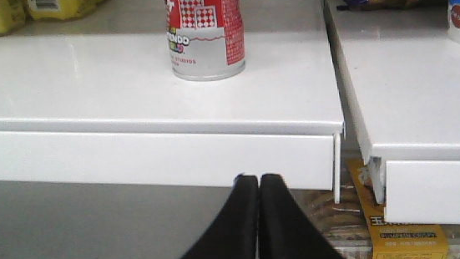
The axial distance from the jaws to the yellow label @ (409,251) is 8.9 in.
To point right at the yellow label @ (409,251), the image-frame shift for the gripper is down.
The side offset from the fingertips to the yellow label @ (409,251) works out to 6.0 in right.
